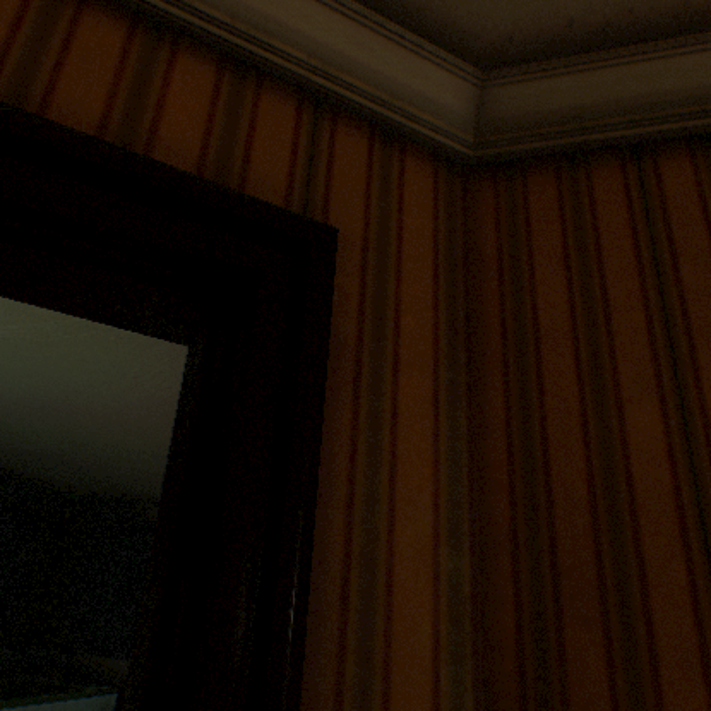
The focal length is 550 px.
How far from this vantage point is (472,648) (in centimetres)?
106

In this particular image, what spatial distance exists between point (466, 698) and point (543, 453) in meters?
0.53

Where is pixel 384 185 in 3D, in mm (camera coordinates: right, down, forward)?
(67, -425, 1475)

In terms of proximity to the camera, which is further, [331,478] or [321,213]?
[321,213]

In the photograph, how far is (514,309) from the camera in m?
1.43

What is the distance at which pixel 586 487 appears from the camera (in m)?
1.19

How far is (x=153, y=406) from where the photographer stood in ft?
13.4

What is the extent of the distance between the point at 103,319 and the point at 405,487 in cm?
71

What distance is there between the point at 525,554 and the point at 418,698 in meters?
0.37

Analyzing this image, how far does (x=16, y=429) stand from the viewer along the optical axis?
4.76 meters

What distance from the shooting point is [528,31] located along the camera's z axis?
158cm

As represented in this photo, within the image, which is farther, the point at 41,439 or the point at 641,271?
the point at 41,439

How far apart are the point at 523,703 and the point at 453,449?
0.51 m

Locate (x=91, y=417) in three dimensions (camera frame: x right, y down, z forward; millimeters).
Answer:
(-2208, 525, 4364)

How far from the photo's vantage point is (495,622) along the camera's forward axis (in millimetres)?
1092

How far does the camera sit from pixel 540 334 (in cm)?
138

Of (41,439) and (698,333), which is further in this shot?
(41,439)

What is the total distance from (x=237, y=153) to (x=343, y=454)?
0.72 m

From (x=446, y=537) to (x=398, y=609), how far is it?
19 centimetres

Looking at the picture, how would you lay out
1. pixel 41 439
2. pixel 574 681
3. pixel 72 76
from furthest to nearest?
1. pixel 41 439
2. pixel 72 76
3. pixel 574 681

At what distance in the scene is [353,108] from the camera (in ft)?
4.95

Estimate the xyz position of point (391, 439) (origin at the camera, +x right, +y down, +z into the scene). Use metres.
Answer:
(0.07, 0.19, 1.17)

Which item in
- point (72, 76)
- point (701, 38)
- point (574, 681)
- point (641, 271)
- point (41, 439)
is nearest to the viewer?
point (574, 681)
